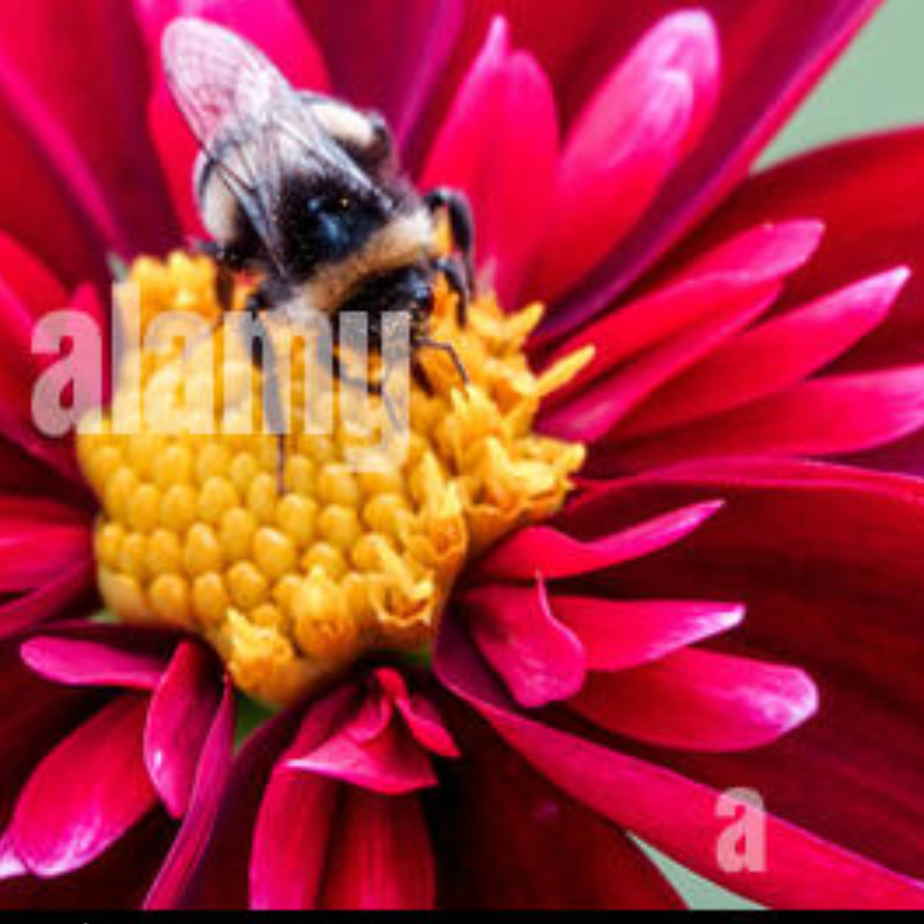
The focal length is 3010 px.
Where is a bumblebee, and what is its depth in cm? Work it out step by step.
Position in the image: (309, 197)
Opposite edges: (162, 43), (463, 379)
Apparent size = √((463 − 162)² + (379 − 43)²) = 451 px
Physical size ≈ 1.7 cm
Distance from the camera = focal length × physical size / apparent size = 3010 × 1.7 / 451 = 11.3 cm
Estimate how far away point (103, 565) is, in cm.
11.7
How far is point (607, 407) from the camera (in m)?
0.116
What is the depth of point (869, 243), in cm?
11.9
